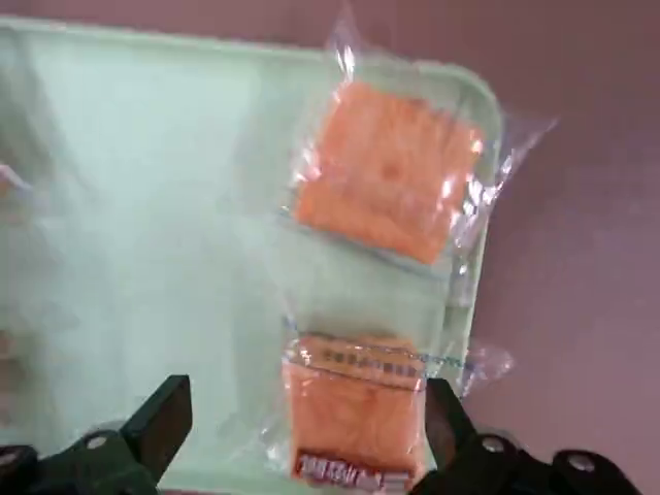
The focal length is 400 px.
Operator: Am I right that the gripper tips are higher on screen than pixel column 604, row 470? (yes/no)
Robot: yes
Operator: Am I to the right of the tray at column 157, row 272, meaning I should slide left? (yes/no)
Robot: yes
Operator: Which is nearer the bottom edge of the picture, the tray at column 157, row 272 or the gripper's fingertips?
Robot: the gripper's fingertips
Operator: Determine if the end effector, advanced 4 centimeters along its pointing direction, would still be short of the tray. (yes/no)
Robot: yes
